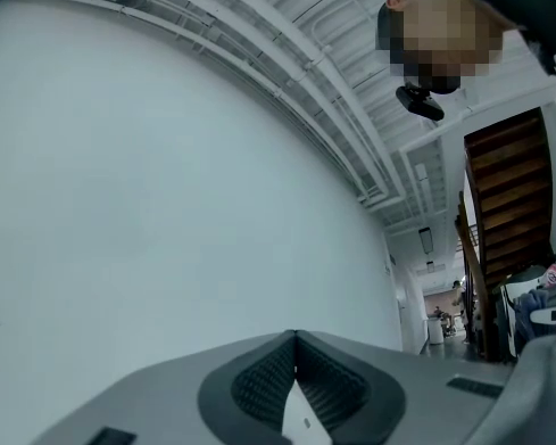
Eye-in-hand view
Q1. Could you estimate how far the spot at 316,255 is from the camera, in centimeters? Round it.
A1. 90

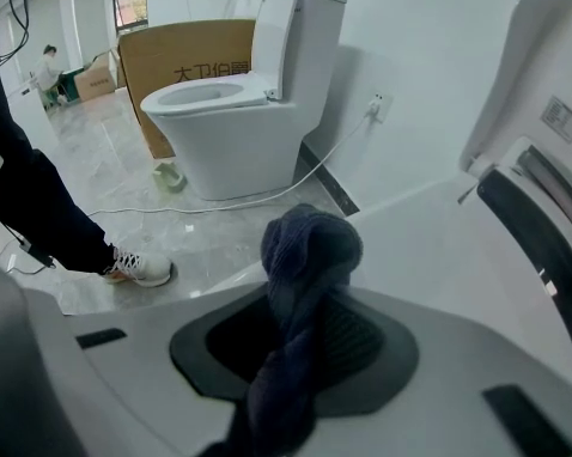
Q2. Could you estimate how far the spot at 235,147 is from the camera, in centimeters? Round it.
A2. 54

